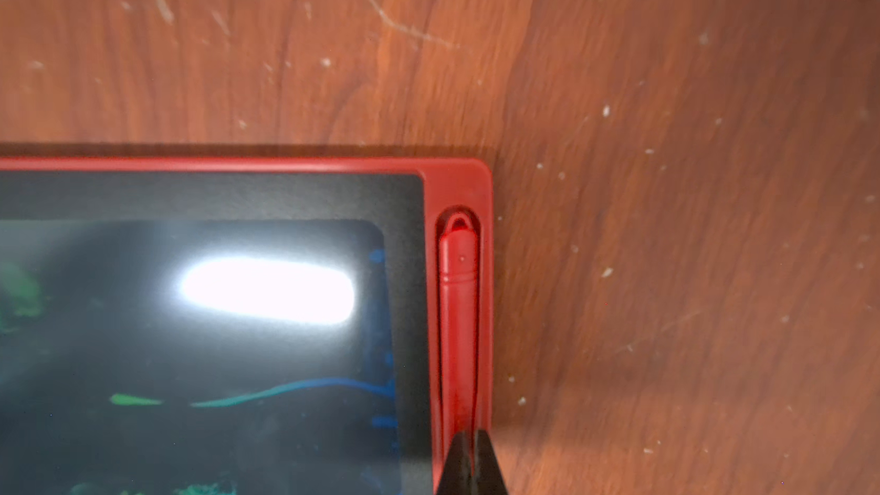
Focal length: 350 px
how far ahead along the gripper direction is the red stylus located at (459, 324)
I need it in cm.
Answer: Around 0.6 centimetres to go.
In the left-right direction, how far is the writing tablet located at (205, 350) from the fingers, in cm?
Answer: Just about 6.6 centimetres to the left.
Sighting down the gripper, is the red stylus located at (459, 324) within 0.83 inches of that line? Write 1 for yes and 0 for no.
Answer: 0
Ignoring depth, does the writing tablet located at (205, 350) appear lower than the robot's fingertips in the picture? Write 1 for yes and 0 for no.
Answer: 0.
